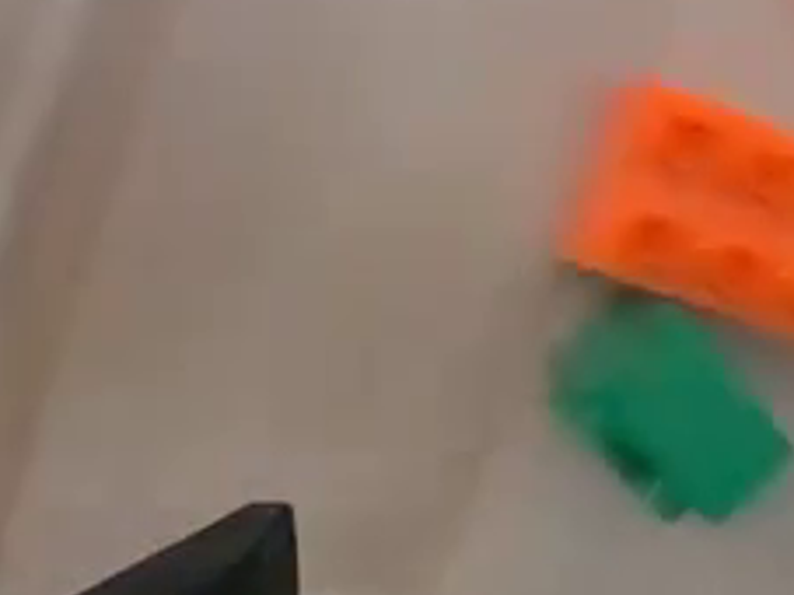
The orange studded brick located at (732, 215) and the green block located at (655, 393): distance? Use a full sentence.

A straight line from the orange studded brick located at (732, 215) to the green block located at (655, 393) would be 3.1 centimeters long.

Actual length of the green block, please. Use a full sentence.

The actual length of the green block is close to 4.1 centimeters.

